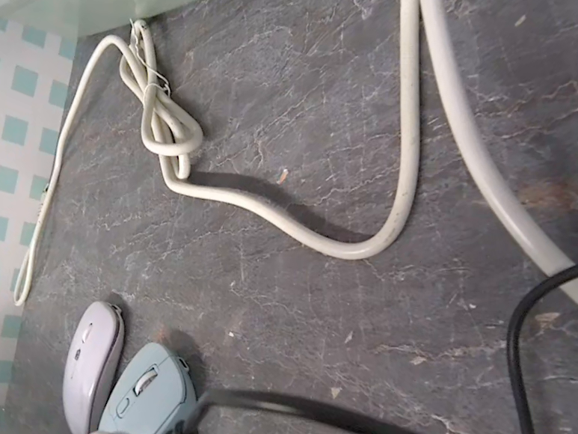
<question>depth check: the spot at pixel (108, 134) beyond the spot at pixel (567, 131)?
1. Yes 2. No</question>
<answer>1</answer>
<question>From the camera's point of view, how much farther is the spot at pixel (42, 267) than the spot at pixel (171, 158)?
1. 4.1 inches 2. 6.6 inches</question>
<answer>2</answer>
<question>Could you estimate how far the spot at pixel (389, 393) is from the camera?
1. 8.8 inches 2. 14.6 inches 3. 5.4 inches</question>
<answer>1</answer>
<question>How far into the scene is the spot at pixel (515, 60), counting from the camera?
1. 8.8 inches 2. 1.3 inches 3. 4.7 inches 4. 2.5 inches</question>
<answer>1</answer>
